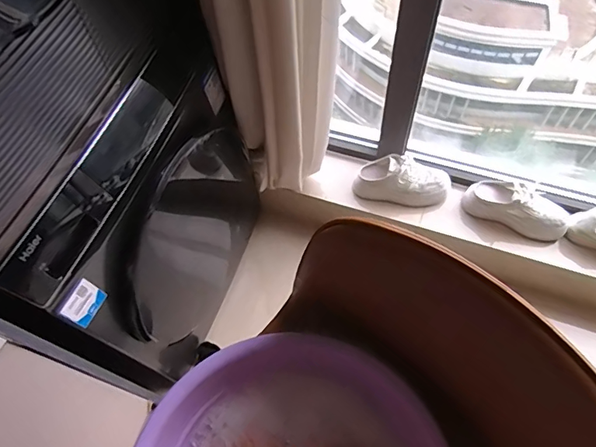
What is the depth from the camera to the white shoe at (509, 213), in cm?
127.5
